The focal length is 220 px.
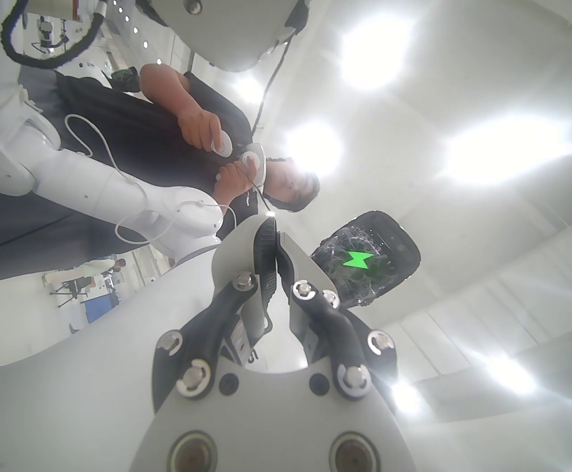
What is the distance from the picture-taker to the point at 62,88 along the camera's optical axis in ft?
1.793

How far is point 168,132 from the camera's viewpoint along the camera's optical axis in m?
0.621

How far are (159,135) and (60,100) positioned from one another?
0.930ft

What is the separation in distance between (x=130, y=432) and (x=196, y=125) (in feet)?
1.910

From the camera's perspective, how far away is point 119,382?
20.7 centimetres

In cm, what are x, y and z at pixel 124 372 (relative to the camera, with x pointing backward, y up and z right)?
(-21.3, -14.4, -16.1)

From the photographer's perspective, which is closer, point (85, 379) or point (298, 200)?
point (85, 379)

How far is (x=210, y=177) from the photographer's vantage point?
67.6 centimetres

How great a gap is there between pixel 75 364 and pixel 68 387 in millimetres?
24

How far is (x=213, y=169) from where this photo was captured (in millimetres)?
673

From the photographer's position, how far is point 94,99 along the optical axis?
1.925 ft

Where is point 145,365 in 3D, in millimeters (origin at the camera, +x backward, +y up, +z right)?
(-220, -138, -141)

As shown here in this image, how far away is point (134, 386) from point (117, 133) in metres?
0.655

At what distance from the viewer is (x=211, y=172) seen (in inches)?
26.51

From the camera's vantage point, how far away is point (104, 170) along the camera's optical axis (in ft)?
1.183

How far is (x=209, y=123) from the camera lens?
0.529 meters

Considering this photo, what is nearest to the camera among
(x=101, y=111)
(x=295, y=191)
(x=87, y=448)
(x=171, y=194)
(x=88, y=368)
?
(x=87, y=448)

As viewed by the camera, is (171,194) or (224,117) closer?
(171,194)

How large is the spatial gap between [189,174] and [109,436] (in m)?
0.617

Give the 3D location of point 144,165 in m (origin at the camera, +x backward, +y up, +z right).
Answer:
(-0.613, 0.206, -0.390)

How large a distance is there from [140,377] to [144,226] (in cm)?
29.1

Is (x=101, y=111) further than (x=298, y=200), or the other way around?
(x=298, y=200)

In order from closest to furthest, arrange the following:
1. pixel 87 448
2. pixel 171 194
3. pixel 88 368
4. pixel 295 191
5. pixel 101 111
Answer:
pixel 87 448 → pixel 88 368 → pixel 171 194 → pixel 101 111 → pixel 295 191
